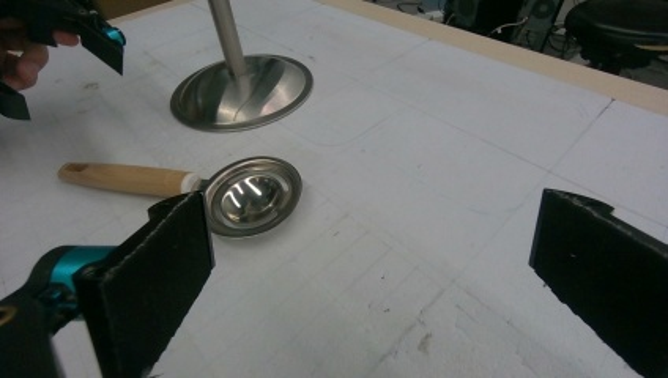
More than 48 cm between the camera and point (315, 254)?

Nope

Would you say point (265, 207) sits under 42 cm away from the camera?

Yep

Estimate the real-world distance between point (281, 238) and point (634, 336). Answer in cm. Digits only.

18.3

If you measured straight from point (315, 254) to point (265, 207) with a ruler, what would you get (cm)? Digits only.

4.9

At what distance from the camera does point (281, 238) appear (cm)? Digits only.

22.3

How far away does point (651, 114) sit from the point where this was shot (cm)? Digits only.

28.5

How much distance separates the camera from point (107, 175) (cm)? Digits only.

25.4

